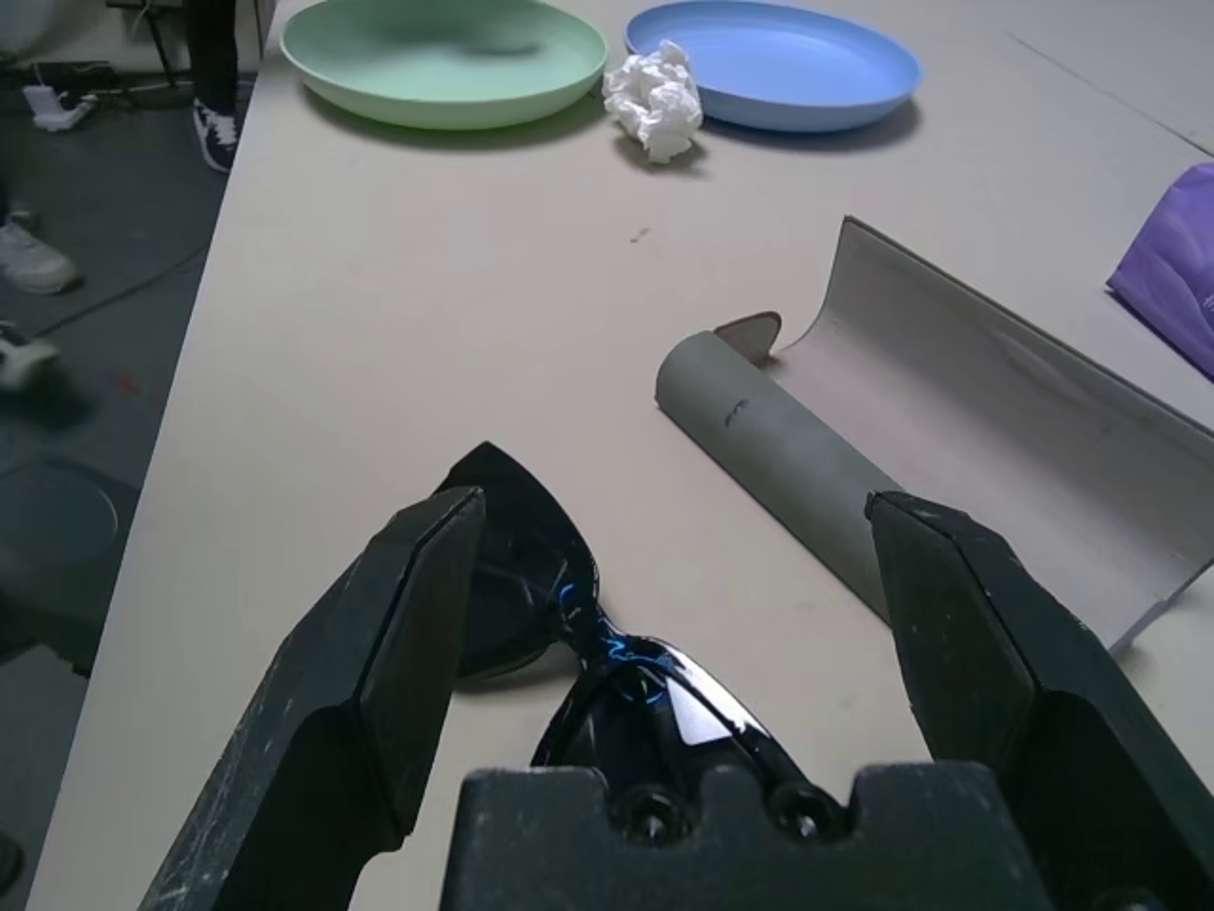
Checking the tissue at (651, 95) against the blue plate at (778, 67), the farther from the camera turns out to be the blue plate.
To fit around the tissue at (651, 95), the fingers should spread 4.4 cm.
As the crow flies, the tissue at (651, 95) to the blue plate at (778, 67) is 16.9 cm.
